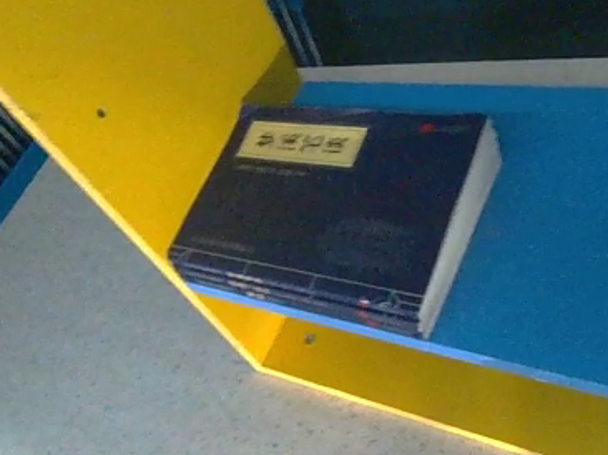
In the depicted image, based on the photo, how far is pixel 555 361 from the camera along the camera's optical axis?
0.321 metres

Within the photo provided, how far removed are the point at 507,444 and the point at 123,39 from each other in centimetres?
35.7

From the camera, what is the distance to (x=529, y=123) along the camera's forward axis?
1.381 feet

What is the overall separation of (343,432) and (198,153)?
23.6cm

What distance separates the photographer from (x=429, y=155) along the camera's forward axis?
1.271ft

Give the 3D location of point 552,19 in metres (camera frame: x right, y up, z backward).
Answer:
(0.232, 0.194, -0.627)

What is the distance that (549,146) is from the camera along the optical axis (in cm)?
40.4

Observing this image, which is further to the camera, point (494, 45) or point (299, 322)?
point (494, 45)

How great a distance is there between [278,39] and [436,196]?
0.692ft

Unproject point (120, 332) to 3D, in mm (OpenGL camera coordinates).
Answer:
(-186, -107, -651)

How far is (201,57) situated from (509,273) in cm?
24.3

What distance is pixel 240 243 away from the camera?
1.358ft

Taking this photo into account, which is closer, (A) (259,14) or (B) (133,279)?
(A) (259,14)

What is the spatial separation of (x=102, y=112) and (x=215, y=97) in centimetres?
9.6

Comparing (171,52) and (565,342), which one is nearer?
(565,342)

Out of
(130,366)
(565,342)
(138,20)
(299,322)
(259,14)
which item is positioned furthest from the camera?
(130,366)

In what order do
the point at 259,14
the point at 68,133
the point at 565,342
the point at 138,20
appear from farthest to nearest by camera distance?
1. the point at 259,14
2. the point at 138,20
3. the point at 68,133
4. the point at 565,342

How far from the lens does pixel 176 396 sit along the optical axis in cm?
57.4

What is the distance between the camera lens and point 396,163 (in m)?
0.396

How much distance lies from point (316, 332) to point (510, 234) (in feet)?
0.718

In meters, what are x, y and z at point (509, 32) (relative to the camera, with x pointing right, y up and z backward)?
(0.201, 0.190, -0.657)

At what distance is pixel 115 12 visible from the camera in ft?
1.259

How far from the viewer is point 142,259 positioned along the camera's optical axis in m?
0.708
